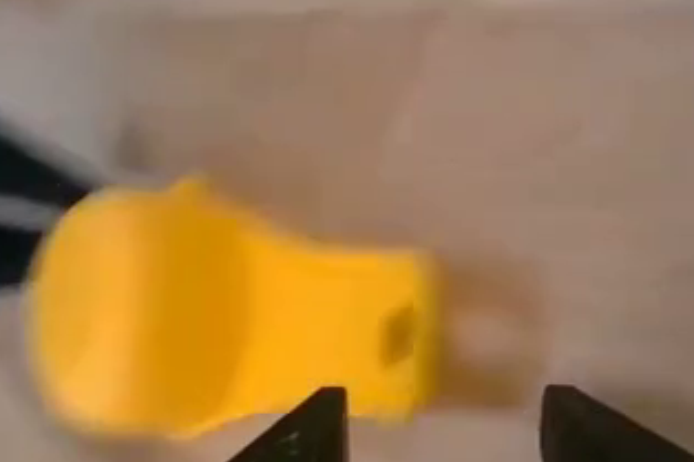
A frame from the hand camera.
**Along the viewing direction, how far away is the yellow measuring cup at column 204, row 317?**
Depth: 0.155 m.

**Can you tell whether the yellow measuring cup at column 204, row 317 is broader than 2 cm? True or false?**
true

